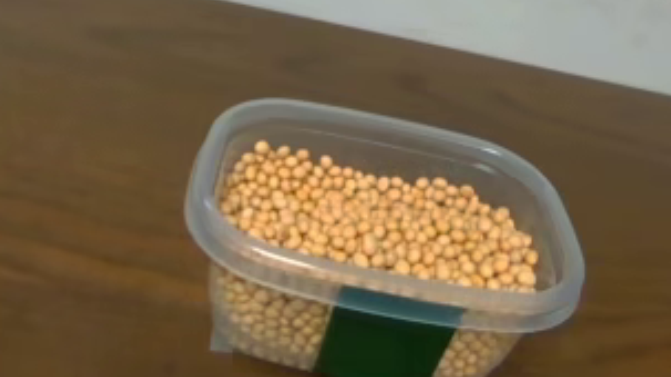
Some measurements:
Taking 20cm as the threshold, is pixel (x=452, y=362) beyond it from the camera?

yes

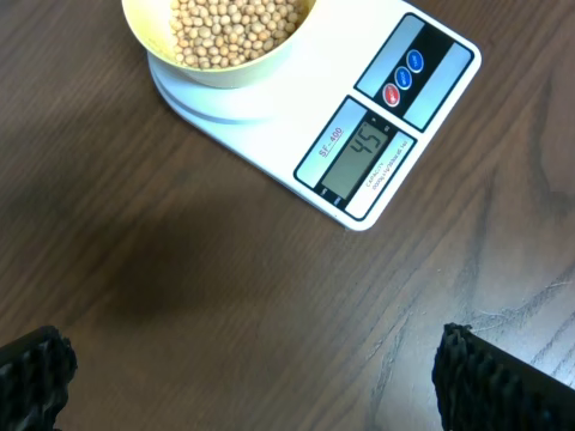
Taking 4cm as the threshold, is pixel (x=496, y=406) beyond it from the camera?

yes

